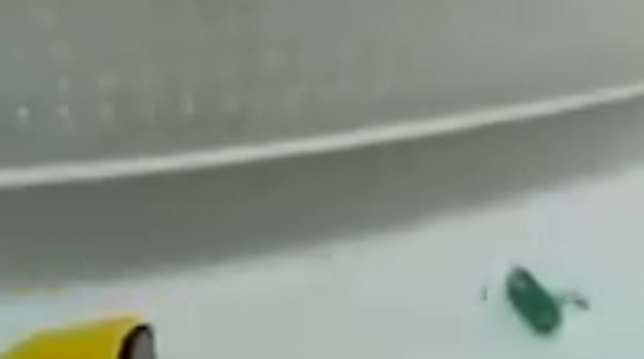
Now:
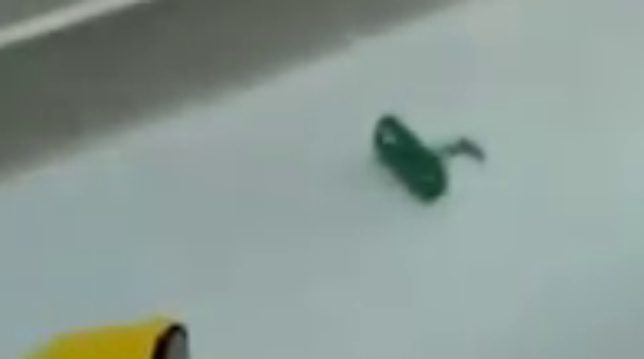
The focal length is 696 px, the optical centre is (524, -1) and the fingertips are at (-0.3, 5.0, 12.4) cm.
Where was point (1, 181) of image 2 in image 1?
[176, 277]
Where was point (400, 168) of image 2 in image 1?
[525, 310]
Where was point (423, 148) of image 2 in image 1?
[546, 295]
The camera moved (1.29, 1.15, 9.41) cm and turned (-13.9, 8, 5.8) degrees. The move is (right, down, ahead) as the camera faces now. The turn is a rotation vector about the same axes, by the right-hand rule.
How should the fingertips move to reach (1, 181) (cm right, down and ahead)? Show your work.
Same point in image 1: (176, 277)
Lens distortion: too large to triangulate
Depth ≈ 23.3 cm
Right of the camera ≈ -22.8 cm
Down from the camera ≈ 7.9 cm
Offset = (right, down, depth) - fingertips = (-22.8, 7.9, 23.3) - (-0.3, 5.0, 12.4) = (-22.5, 2.9, 10.9) cm
Between the fingers? no
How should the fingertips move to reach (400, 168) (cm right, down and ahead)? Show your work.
Same point in image 1: (525, 310)
Lens distortion: too large to triangulate
Depth ≈ 30.0 cm
Right of the camera ≈ -5.5 cm
Down from the camera ≈ 7.5 cm
Offset = (right, down, depth) - fingertips = (-5.5, 7.5, 30.0) - (-0.3, 5.0, 12.4) = (-5.2, 2.5, 17.6) cm
Between the fingers? no
